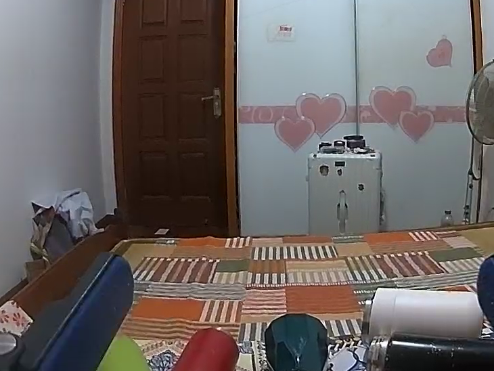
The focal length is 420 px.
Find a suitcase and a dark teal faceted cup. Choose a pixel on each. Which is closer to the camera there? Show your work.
Suitcase: at (347, 192), depth ≈ 202.3 cm
Dark teal faceted cup: at (298, 355), depth ≈ 38.2 cm
Comparison: 38.2 < 202.3
Closer to the camera: dark teal faceted cup
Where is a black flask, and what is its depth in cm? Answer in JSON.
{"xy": [445, 363], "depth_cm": 35.5}
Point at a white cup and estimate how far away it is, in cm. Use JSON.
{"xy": [425, 312], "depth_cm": 43.3}
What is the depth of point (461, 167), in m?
2.476
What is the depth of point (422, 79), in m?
2.429
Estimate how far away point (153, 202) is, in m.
2.898
